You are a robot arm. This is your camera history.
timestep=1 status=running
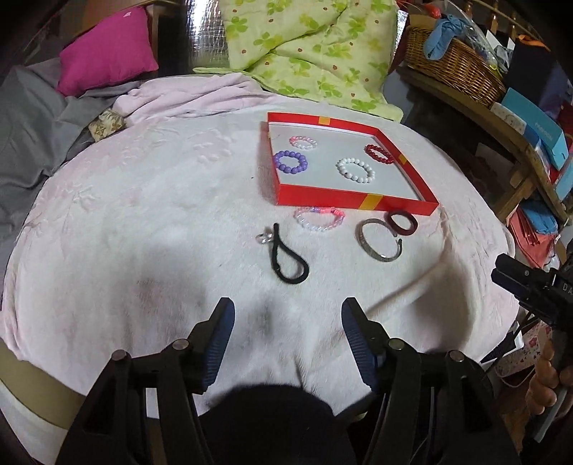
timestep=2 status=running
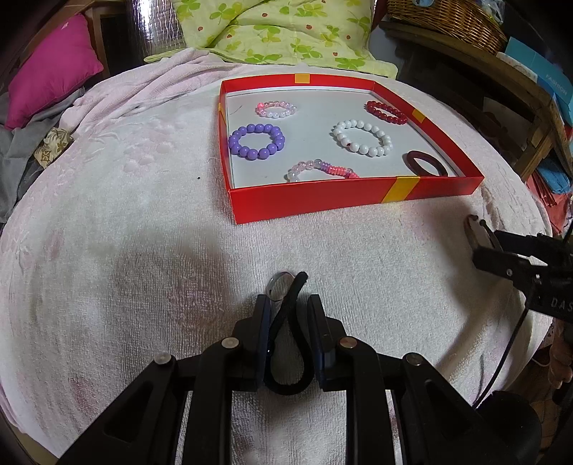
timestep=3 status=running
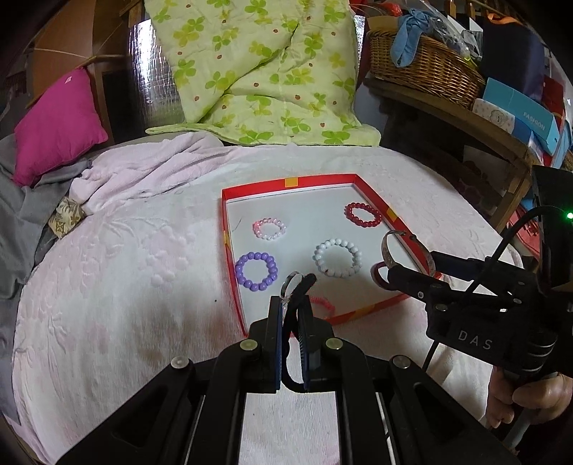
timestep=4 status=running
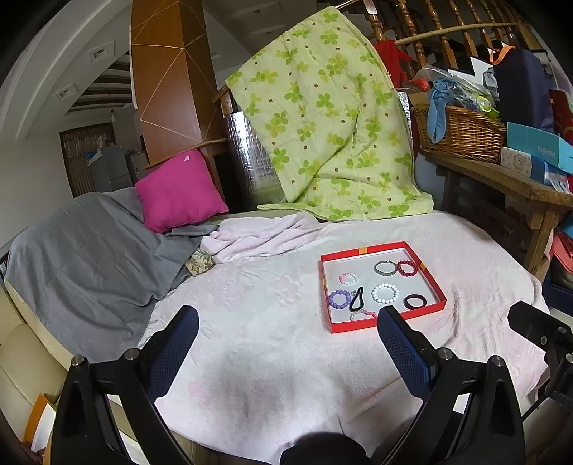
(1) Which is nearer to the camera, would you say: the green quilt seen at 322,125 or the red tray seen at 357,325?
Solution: the red tray
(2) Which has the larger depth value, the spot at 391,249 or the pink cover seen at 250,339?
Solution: the spot at 391,249
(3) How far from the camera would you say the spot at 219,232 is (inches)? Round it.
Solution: 34 in
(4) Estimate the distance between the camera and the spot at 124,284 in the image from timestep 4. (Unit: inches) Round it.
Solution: 23 in
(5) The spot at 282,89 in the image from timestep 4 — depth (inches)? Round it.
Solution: 37 in
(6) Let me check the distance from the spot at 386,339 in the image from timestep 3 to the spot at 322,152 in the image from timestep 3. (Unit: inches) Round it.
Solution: 20 in
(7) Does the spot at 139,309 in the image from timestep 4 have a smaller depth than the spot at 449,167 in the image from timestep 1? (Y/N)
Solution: N
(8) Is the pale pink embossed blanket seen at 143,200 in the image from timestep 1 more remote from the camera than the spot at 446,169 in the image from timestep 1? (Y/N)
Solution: N
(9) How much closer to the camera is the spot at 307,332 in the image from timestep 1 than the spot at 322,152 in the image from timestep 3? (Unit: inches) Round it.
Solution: 15 in
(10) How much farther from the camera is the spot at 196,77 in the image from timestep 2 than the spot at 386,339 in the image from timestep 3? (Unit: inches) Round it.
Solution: 5 in
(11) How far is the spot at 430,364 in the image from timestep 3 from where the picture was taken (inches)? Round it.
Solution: 7 in
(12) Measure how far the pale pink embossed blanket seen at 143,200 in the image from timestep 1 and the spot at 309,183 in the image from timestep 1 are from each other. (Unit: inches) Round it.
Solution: 9 in
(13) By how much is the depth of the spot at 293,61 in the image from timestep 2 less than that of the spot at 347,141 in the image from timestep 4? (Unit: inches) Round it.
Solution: 22 in
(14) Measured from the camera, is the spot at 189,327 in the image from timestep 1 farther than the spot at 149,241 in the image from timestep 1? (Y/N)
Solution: N
